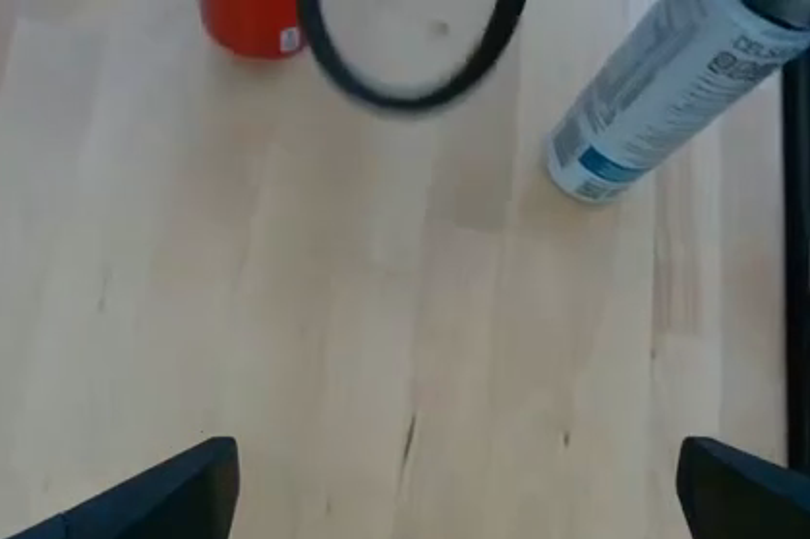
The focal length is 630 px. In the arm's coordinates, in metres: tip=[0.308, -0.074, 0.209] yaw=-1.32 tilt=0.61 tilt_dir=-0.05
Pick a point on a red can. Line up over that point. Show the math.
Red can: pixel (275, 39)
Going straight down, the gripper lands at: (329, 487)
Error right in the picture ≈ -0.038 m
Error up in the picture ≈ 0.234 m
Picture right, in the arm's axes = (cos(yaw), sin(yaw)) = (cos(-1.32), sin(-1.32)) = (0.248, -0.969)
Picture up, in the arm's axes = (-sin(yaw), cos(yaw)) = (0.969, 0.248)
Move = error right × picture right + error up × picture up = -0.038 × (0.248, -0.969) + 0.234 × (0.969, 0.248) = (0.217, 0.095) m
Target = tip + move = (0.308, -0.074) + (0.217, 0.095) = (0.525, 0.021) m
Distance to move = √(0.217² + 0.095²) = 0.237 m
Lined up already (within 0.02 m)? 0.237 ≥ 0.02, so no
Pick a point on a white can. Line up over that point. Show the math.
White can: pixel (704, 49)
Going straight down, the gripper lands at: (329, 487)
Error right in the picture ≈ 0.131 m
Error up in the picture ≈ 0.169 m
Picture right, in the arm's axes = (cos(yaw), sin(yaw)) = (cos(-1.32), sin(-1.32)) = (0.248, -0.969)
Picture up, in the arm's axes = (-sin(yaw), cos(yaw)) = (0.969, 0.248)
Move = error right × picture right + error up × picture up = 0.131 × (0.248, -0.969) + 0.169 × (0.969, 0.248) = (0.196, -0.085) m
Target = tip + move = (0.308, -0.074) + (0.196, -0.085) = (0.504, -0.159) m
Distance to move = √(0.196² + (-0.085)²) = 0.214 m
Lined up already (within 0.02 m)? 0.214 ≥ 0.02, so no
